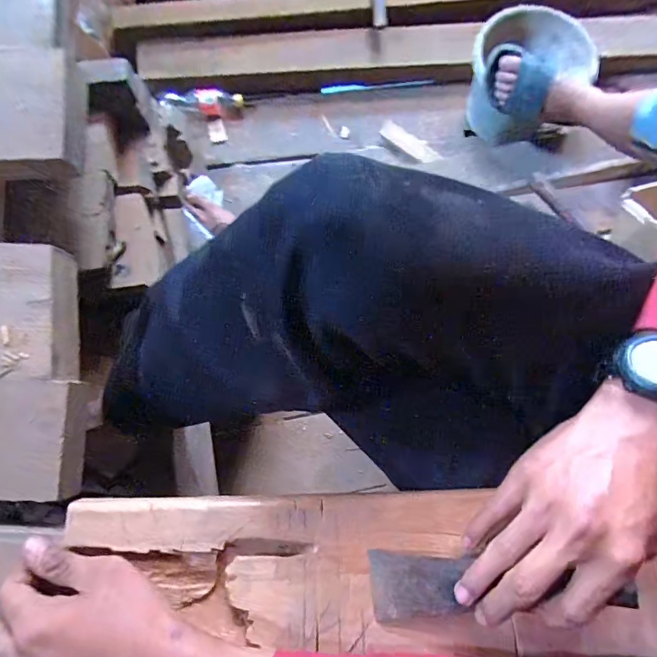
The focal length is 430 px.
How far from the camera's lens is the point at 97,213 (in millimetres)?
499

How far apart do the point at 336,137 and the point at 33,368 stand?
1.027m

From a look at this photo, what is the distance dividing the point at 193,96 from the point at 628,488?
123.5 cm

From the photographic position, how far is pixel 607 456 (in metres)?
0.271

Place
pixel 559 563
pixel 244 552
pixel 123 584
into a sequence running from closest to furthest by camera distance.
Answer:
pixel 559 563 < pixel 123 584 < pixel 244 552

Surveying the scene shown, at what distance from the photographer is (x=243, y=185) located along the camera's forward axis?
1.099 meters

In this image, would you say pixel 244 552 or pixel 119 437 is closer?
pixel 244 552

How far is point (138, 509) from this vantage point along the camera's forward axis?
0.317 m

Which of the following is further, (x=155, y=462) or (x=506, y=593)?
(x=155, y=462)

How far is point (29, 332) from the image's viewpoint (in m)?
0.359

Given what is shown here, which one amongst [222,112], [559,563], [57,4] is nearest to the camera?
[559,563]

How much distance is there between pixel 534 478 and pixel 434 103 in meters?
1.179

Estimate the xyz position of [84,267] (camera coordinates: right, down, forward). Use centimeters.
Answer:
(-27.5, -6.9, 48.3)

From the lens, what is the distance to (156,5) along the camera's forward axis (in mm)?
1149

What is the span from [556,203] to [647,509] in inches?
20.03

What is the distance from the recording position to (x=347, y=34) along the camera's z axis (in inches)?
46.43

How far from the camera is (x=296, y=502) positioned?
32.5cm

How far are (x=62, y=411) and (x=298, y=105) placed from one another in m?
1.140

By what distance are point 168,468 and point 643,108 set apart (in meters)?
0.794

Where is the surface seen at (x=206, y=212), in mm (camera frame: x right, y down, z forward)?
(-242, -229, 846)

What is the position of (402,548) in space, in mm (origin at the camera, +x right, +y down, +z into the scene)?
(55, 164, 320)

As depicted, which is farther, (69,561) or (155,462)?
(155,462)

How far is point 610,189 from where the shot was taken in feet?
2.100
